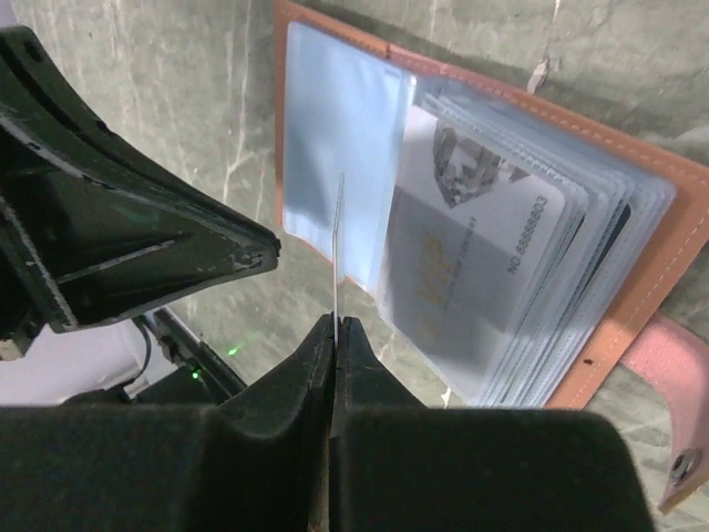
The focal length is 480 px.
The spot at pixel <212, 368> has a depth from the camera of 45.5 centimetres.
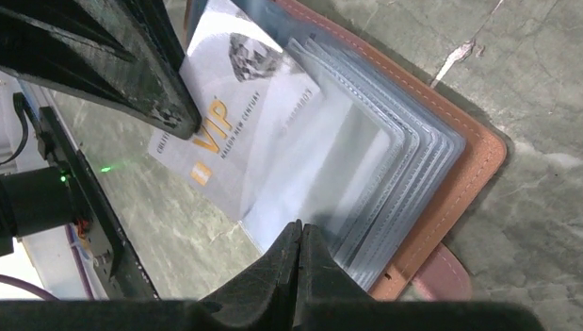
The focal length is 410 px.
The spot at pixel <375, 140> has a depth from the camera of 12.3 centimetres.
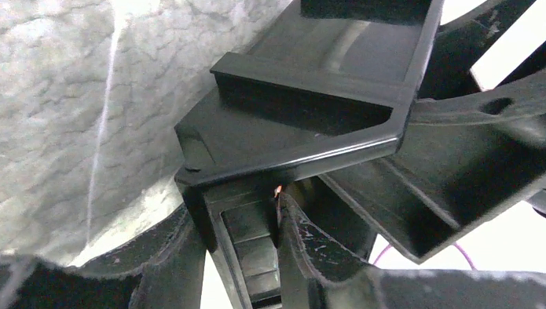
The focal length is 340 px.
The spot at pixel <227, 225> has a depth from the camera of 12.6 centimetres.
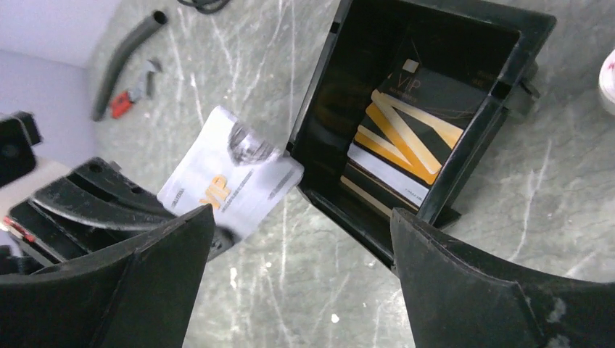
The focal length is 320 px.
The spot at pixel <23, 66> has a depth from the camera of 76.2 centimetres.
